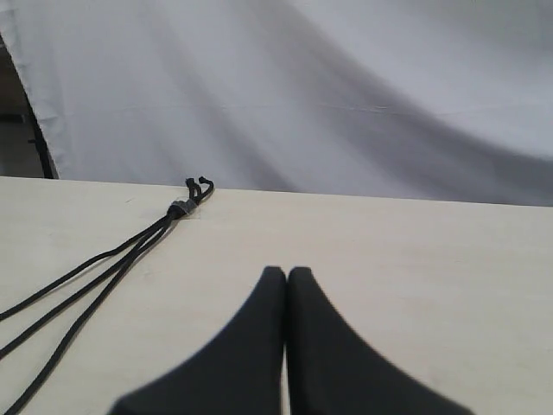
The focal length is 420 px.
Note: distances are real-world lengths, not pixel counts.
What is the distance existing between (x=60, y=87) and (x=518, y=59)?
0.844 meters

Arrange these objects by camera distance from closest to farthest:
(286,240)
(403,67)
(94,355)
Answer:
(94,355) → (286,240) → (403,67)

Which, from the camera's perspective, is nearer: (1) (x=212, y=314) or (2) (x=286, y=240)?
(1) (x=212, y=314)

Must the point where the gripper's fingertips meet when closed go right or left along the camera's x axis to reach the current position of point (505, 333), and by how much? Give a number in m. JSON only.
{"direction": "right", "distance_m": 0.215}

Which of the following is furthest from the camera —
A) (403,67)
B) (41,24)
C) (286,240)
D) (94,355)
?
(41,24)

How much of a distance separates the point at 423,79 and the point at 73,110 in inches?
27.20

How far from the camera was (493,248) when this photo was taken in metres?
0.544

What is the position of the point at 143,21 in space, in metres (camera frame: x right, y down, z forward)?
(-0.240, -0.309, 0.775)

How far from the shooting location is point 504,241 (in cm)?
55.9

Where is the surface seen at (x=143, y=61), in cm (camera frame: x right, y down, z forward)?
(-25.0, -24.5, 80.6)

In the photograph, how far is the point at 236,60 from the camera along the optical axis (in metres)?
0.763

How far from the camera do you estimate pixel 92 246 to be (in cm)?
58.4

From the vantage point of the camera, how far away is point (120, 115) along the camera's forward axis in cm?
86.7

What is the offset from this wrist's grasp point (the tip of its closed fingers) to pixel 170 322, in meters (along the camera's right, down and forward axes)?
(-0.109, 0.099, 0.316)

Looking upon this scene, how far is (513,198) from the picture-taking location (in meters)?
0.760

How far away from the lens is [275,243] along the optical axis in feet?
1.886

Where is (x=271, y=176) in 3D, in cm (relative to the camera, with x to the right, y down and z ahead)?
(-0.9, -3.0, 84.4)

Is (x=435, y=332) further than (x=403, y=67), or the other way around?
(x=403, y=67)

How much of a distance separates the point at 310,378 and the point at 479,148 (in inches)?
30.08

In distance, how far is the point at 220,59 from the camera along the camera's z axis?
0.769 m

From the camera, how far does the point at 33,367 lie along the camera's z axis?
0.386 metres

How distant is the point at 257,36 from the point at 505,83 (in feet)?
1.363

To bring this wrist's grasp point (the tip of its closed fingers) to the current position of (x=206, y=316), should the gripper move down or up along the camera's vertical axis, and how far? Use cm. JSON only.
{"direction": "down", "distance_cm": 9.5}

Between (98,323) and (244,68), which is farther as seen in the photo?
(244,68)

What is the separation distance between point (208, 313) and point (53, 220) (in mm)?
362

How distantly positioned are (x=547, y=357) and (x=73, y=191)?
737mm

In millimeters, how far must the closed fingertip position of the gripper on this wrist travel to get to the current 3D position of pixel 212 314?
344
